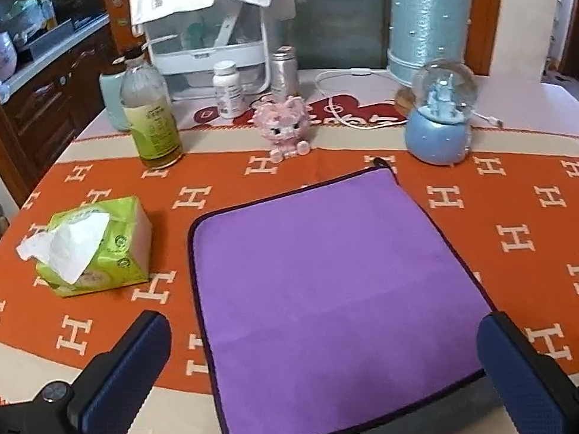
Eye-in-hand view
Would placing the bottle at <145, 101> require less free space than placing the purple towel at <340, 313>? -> Yes.
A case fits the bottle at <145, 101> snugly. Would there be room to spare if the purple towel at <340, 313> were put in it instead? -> No.
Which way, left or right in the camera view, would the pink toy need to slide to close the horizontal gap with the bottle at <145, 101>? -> Left.
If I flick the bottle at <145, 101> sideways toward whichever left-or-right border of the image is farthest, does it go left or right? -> Right.
